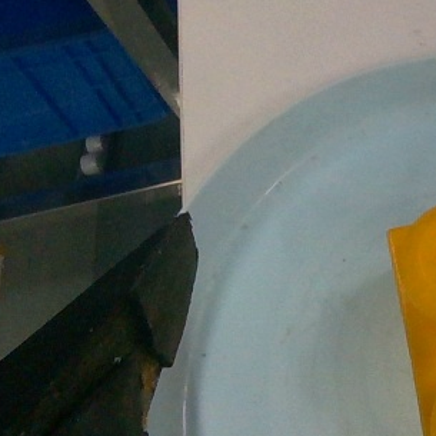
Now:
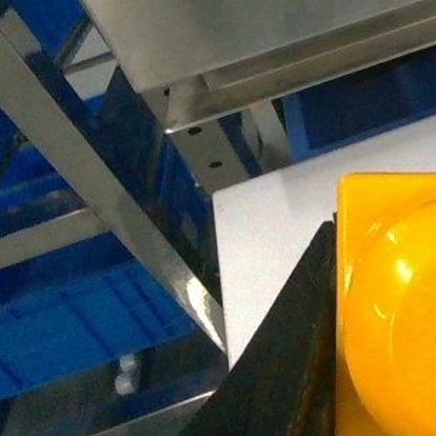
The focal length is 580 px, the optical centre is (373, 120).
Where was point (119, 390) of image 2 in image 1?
[84, 170]
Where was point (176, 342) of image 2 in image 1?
[146, 129]
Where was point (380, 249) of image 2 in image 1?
moved
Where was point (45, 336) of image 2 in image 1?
[1, 104]
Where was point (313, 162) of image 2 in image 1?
out of view
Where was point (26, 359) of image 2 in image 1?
out of view
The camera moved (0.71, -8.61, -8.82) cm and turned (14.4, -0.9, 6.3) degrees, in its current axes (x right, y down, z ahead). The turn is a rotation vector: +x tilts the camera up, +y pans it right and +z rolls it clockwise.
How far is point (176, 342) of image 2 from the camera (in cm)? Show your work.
Same point in image 1: (146, 129)
Lens distortion: small
Corrected for the turn = (146, 129) rotated by (-14.4, 0.9, -6.3) degrees = (158, 304)
Shift in y = 304 - 342 = -38 px
Pixels from centre = 304 - 120 = 184 px
Depth = (focal length * move down - pixels from centre * move ahead) / shift = (580 * (-8.61) - 184 * (-8.82)) / (-38) = (-4993.8 - (-1622.88)) / (-38) = -3370.92 / (-38) = 88.7 cm
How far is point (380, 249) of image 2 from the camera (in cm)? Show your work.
Same point in image 1: it moved, so can't triangulate
Estimated depth: about 6.8 cm
